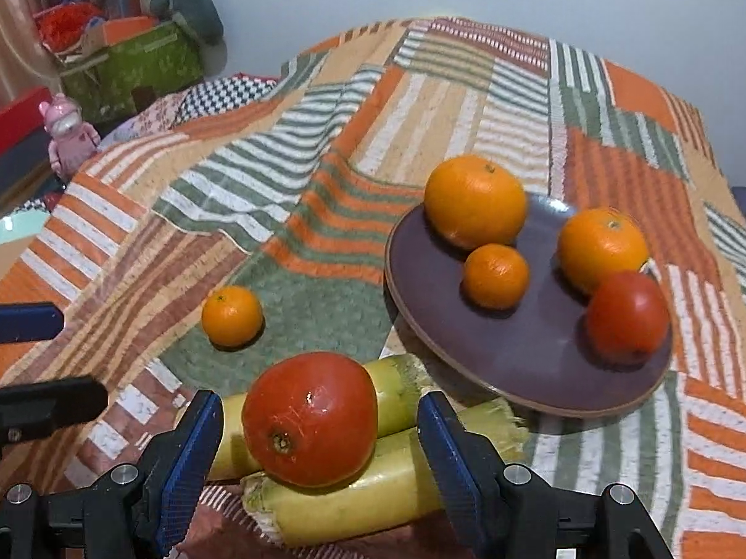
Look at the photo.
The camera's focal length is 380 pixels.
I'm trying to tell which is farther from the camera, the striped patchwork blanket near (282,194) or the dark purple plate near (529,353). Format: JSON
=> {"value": "striped patchwork blanket"}
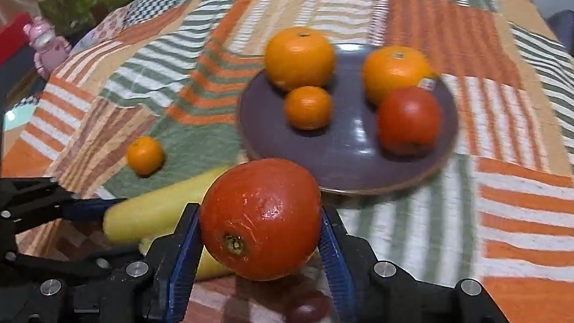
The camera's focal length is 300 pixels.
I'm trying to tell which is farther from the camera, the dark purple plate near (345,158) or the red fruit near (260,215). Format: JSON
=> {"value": "dark purple plate"}
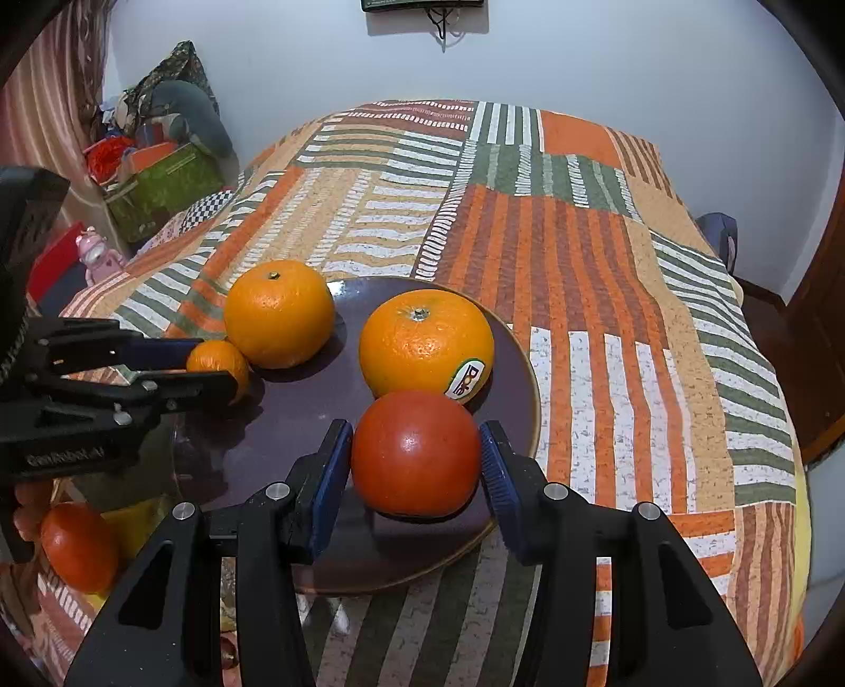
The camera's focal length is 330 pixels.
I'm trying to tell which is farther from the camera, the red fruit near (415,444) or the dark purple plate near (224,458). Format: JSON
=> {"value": "dark purple plate"}
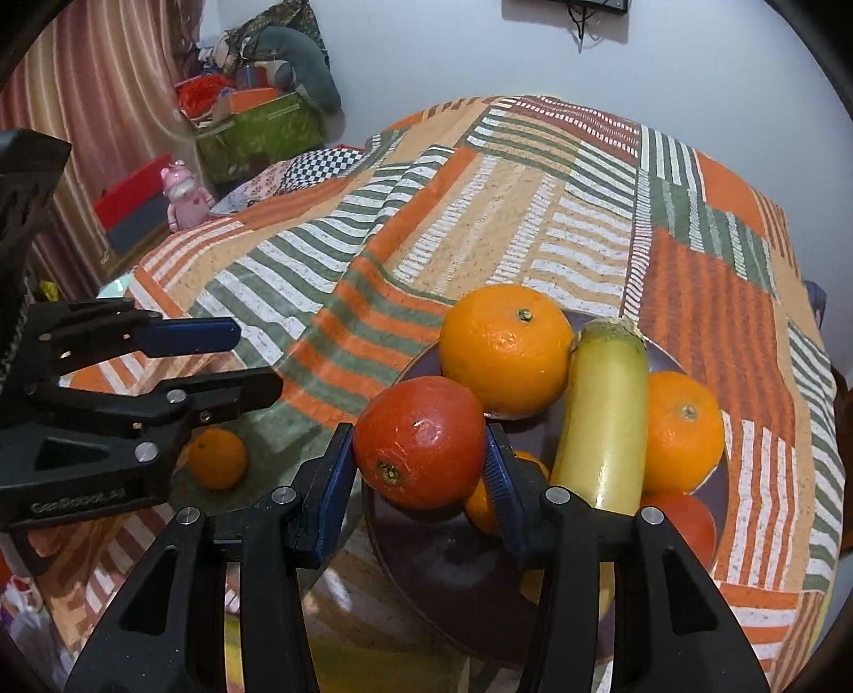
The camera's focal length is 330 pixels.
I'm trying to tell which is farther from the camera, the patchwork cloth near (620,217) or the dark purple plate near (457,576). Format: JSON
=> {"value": "patchwork cloth"}
